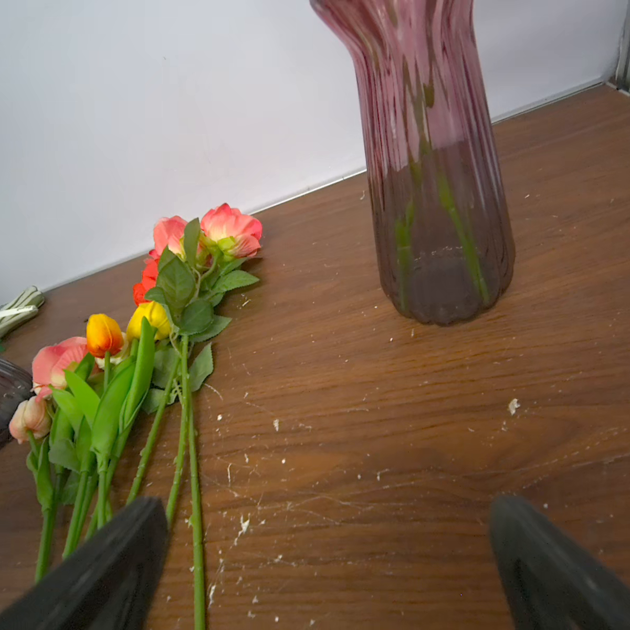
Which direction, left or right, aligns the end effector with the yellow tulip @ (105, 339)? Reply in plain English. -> With the gripper as reference, the yellow tulip @ (105, 339) sits to the left.
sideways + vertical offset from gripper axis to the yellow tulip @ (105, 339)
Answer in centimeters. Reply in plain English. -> The in-plane displacement from the gripper axis to the yellow tulip @ (105, 339) amounts to 21.2 centimeters to the left and 9.8 centimeters down.
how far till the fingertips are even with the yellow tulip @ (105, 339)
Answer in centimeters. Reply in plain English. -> Projected onto the approach axis, the distance from the fingertips to the yellow tulip @ (105, 339) comes to 25.5 centimeters.
